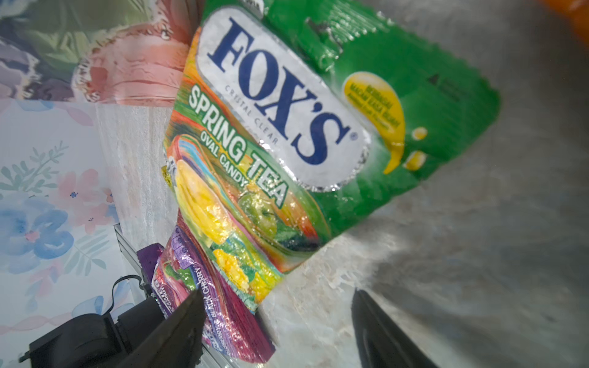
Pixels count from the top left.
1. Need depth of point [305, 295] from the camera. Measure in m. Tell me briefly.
The range from the camera to point [305, 295] is 0.134 m.
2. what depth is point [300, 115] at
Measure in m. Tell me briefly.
In camera coordinates, point [300, 115] has a depth of 0.081 m.
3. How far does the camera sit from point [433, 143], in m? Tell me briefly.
From the lens, point [433, 143] is about 0.062 m away.
